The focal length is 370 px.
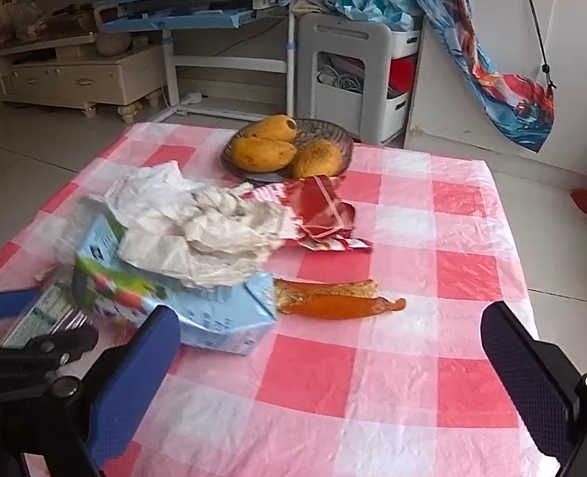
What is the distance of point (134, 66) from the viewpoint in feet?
4.444

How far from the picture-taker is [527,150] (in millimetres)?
1060

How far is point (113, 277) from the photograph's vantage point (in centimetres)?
18.9

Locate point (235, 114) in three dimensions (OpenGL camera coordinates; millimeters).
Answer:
(-252, 522, -1494)

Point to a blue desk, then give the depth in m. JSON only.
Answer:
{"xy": [204, 13], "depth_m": 0.893}

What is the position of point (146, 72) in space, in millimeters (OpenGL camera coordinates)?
(-671, 716, -1427)

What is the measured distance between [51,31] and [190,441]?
2231mm

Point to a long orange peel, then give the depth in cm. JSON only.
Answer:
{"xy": [336, 301], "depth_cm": 24.9}

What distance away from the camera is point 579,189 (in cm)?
106.1

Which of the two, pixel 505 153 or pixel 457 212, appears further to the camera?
pixel 505 153

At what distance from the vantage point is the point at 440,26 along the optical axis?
2.921 ft

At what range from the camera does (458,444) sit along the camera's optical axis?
178 mm

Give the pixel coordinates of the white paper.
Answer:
(210, 235)

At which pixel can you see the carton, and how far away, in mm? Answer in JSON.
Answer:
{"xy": [210, 313], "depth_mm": 210}

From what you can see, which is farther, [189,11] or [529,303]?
[189,11]

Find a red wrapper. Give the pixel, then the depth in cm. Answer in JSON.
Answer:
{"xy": [324, 211], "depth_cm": 31.7}

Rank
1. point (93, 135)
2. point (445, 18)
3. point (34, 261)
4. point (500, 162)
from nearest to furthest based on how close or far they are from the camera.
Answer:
point (34, 261)
point (445, 18)
point (500, 162)
point (93, 135)

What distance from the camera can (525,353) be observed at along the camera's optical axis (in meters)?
0.074

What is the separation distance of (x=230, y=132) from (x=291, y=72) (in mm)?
898

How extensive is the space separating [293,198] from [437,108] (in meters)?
1.011

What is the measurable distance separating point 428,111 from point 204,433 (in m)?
1.201

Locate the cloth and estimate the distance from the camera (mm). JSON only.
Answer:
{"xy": [390, 403], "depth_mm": 206}

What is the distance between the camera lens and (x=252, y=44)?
1390 mm
